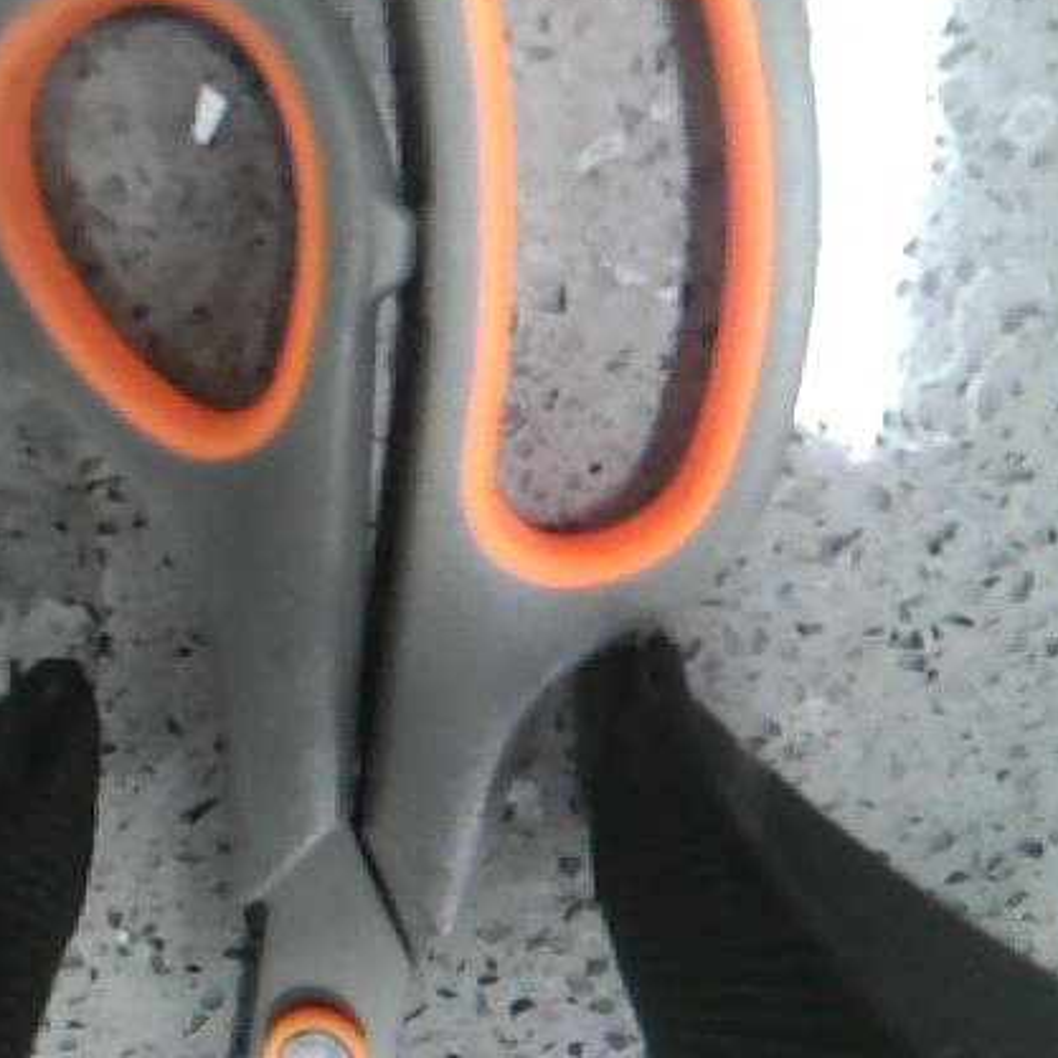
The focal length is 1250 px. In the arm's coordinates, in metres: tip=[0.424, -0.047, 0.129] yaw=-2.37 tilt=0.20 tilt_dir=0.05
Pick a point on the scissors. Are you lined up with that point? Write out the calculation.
Scissors: pixel (381, 671)
Where the gripper would land: (355, 742)
Error right in the picture ≈ 0.002 m
Error up in the picture ≈ 0.006 m
Picture right, in the arm's axes = (cos(yaw), sin(yaw)) = (cos(-2.37), sin(-2.37)) = (-0.717, -0.697)
Picture up, in the arm's axes = (-sin(yaw), cos(yaw)) = (0.697, -0.717)
Move = error right · picture right + error up · picture up = 0.002 · (-0.717, -0.697) + 0.006 · (0.697, -0.717) = (0.003, -0.006) m
Target = tip + move = (0.424, -0.047) + (0.003, -0.006) = (0.427, -0.053) m
Distance to move = √(0.003² + (-0.006)²) = 0.007 m
Lined up (within 0.02 m)? 0.007 < 0.02, so yes
